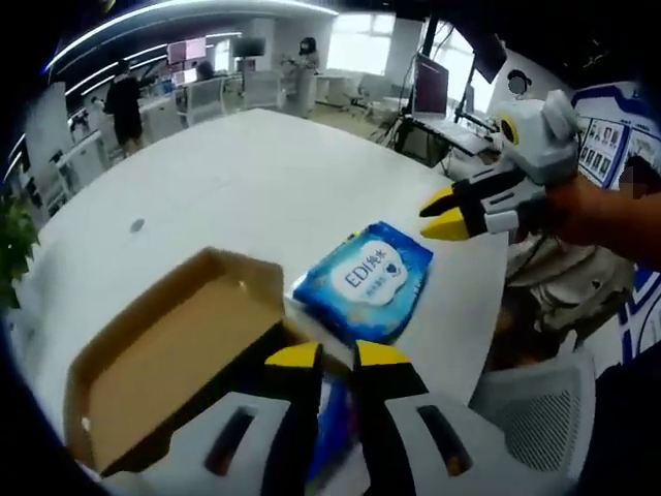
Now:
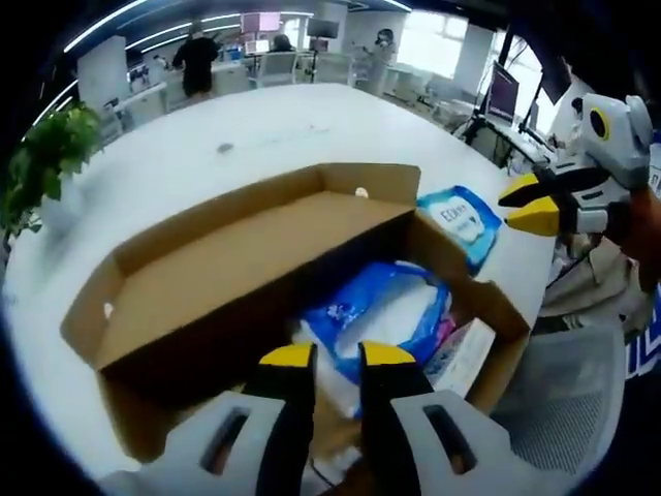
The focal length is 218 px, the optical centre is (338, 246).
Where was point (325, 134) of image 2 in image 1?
[230, 187]
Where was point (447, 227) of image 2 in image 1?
[353, 297]
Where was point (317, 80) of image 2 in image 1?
[246, 103]
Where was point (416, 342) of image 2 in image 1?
hidden
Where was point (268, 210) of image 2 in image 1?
[171, 310]
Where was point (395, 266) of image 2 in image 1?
hidden
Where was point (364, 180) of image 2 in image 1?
[243, 274]
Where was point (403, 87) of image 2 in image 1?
[335, 92]
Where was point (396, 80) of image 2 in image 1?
[327, 86]
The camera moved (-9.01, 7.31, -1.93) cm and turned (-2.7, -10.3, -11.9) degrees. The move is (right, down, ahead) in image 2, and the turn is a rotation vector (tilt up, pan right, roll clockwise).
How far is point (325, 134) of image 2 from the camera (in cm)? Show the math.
Match in image 1: (230, 187)
Lens distortion: too large to triangulate
Depth ≈ 44.9 cm
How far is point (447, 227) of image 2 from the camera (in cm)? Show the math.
Match in image 1: (353, 297)
Lens distortion: too large to triangulate
Depth ≈ 25.0 cm
